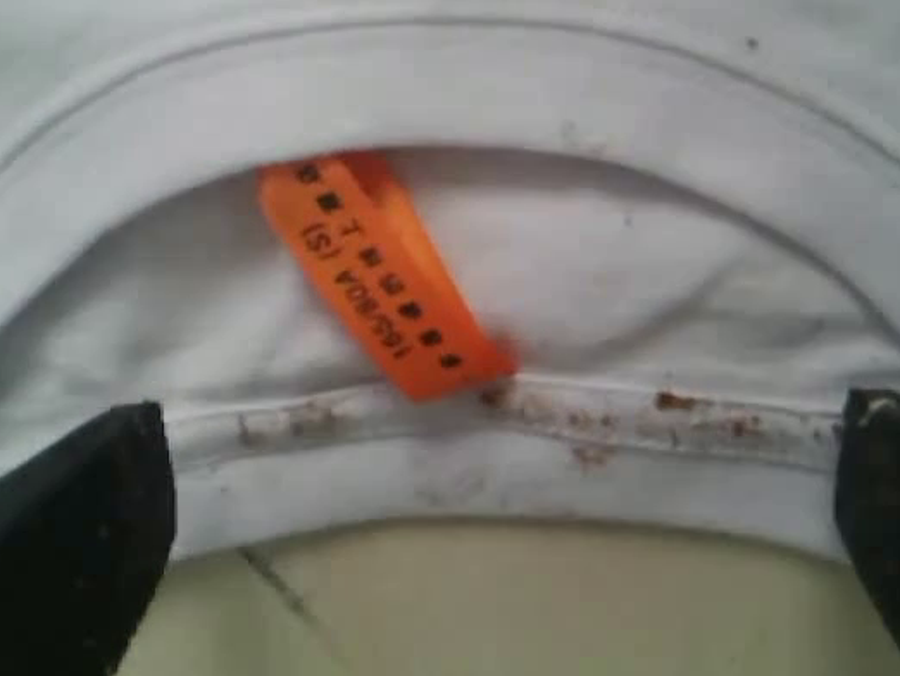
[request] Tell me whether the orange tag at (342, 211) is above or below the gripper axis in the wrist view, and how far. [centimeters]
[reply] up by 3.2 cm
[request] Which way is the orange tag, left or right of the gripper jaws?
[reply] left
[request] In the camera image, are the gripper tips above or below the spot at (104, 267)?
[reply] below
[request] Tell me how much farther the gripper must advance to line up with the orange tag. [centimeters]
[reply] around 1.3 cm
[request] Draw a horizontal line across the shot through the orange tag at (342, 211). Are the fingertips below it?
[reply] yes
